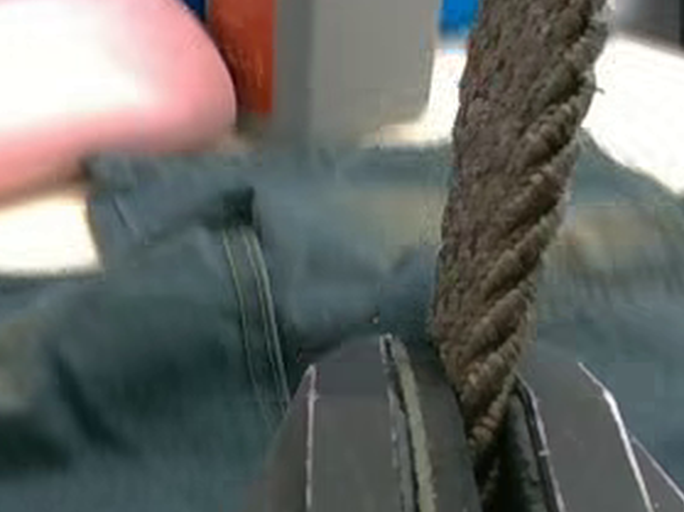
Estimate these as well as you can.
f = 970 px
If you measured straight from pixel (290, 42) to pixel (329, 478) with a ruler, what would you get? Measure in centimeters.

44.8cm.

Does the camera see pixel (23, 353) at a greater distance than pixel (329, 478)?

Yes.

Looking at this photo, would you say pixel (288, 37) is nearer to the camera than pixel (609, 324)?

No.

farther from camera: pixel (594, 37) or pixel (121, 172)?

Pixel (121, 172).

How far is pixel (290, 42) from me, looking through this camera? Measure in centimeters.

49.5cm.

